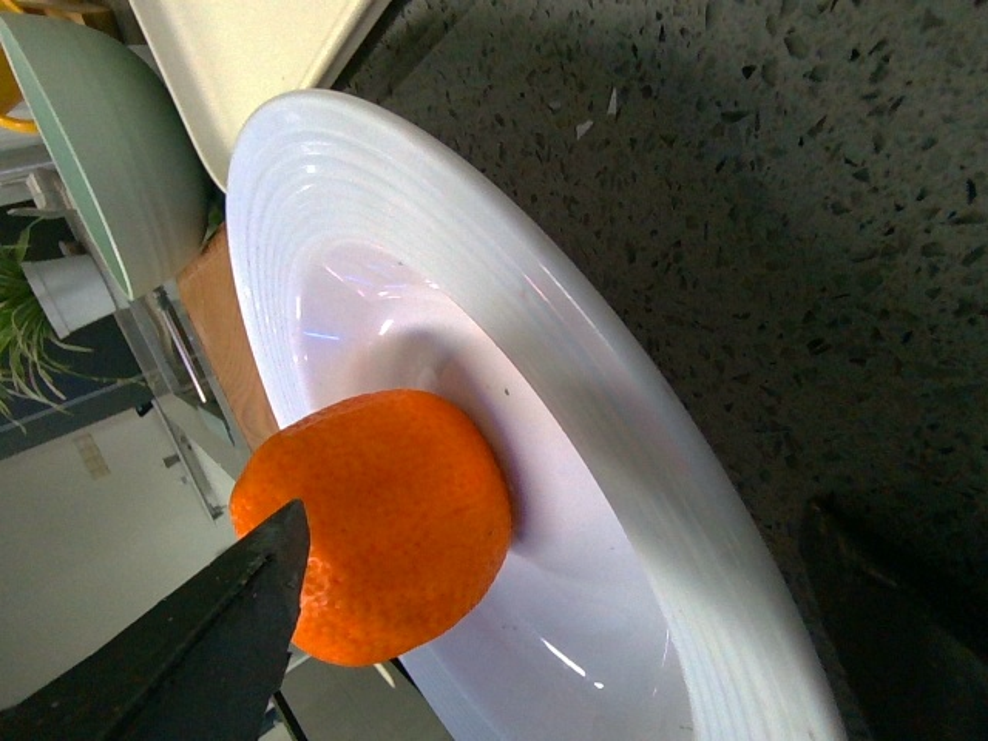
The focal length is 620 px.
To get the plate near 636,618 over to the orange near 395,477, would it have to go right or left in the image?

left

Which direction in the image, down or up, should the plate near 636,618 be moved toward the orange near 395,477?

up

